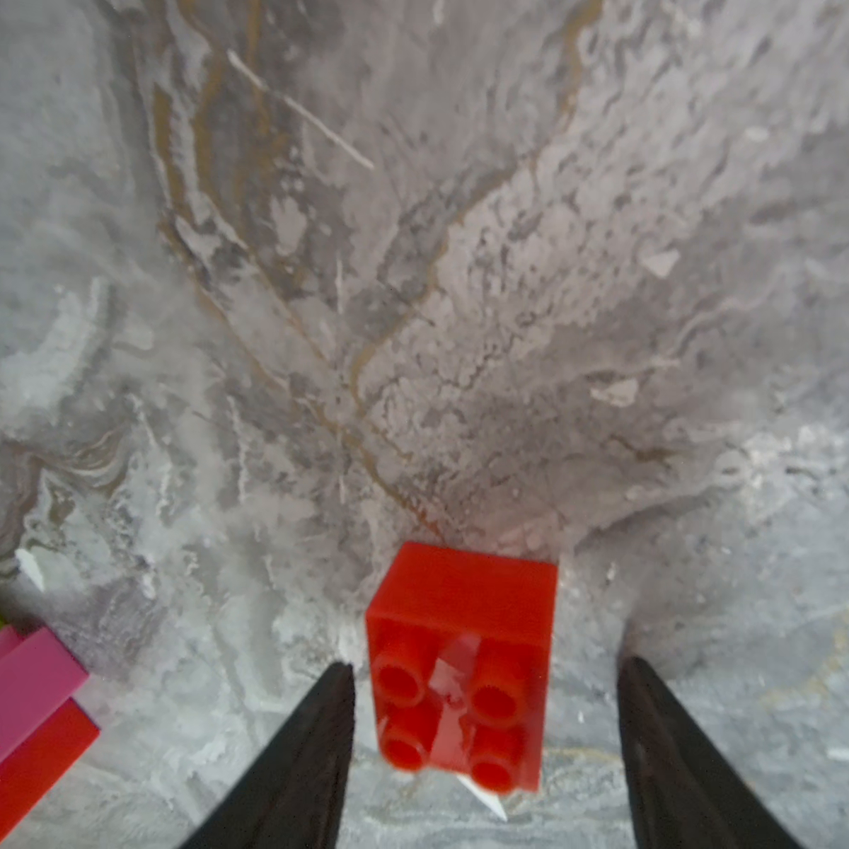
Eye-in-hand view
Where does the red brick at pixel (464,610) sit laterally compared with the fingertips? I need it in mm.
5 mm left.
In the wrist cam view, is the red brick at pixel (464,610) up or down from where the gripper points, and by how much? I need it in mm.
Offset is 22 mm up.
